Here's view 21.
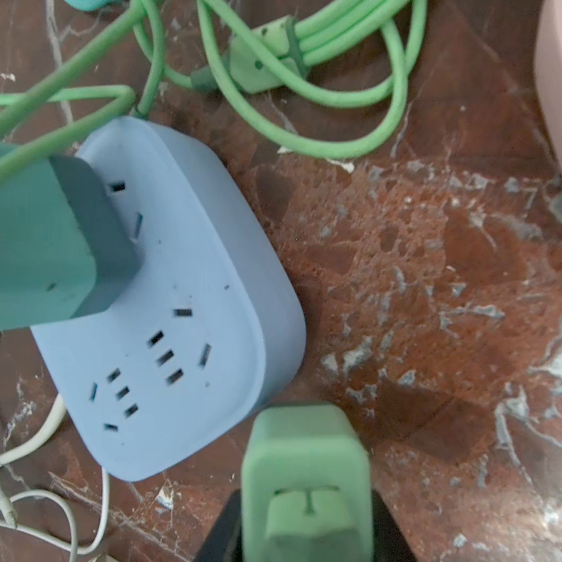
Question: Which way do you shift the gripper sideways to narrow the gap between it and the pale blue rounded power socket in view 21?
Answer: left

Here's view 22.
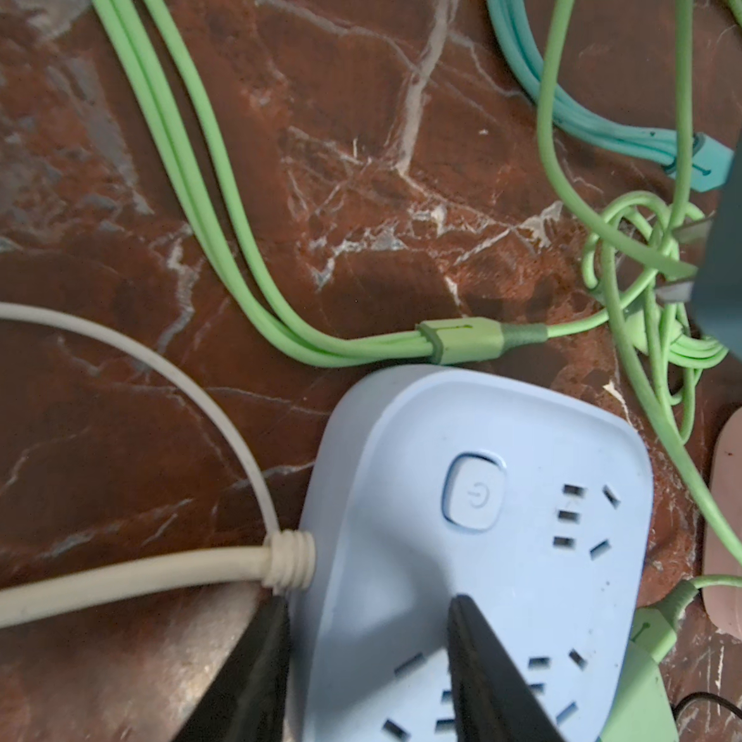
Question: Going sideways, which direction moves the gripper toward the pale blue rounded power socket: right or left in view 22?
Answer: right

